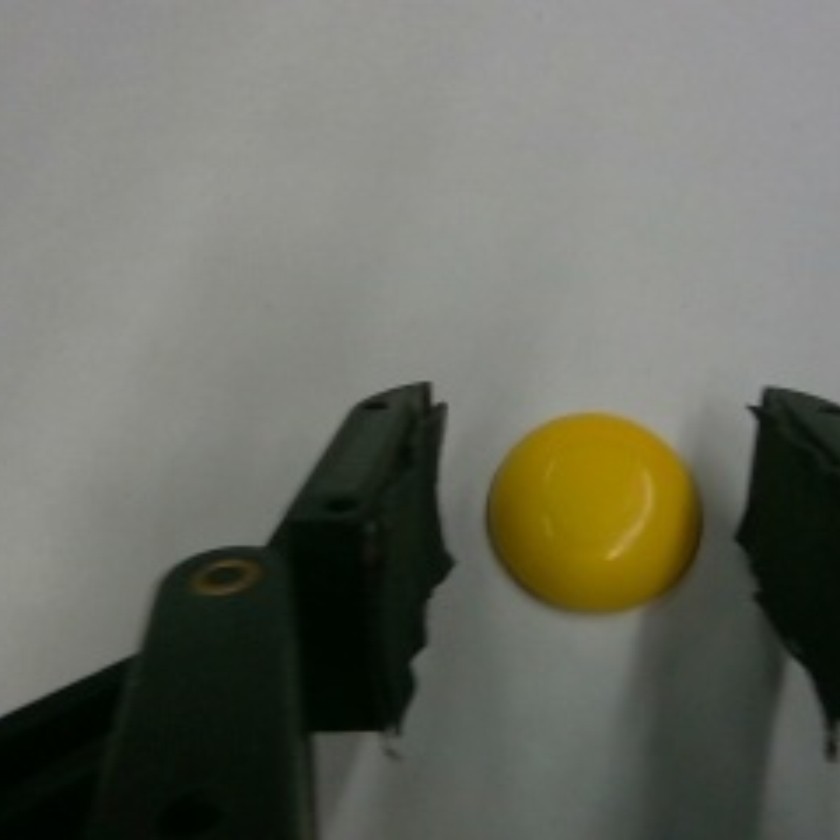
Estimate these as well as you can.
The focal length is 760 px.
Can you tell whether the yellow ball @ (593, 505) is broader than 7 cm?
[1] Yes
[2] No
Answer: [2] No
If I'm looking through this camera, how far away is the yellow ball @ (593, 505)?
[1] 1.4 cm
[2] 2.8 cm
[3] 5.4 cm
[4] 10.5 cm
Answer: [4] 10.5 cm
